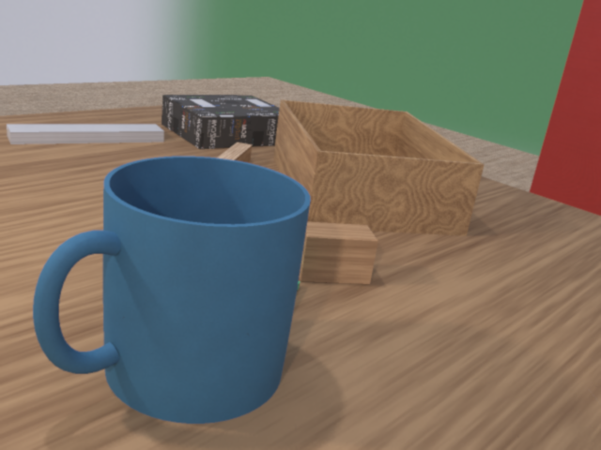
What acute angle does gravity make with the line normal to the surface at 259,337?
89 deg
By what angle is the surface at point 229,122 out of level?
90 deg
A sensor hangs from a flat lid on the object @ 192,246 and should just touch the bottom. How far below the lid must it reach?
0.094 meters
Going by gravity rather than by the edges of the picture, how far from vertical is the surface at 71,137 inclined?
0 deg
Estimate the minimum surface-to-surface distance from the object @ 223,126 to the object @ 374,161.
0.044 meters
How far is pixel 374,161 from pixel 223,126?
0.250 meters
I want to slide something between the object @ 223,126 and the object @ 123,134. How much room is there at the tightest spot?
0.026 meters
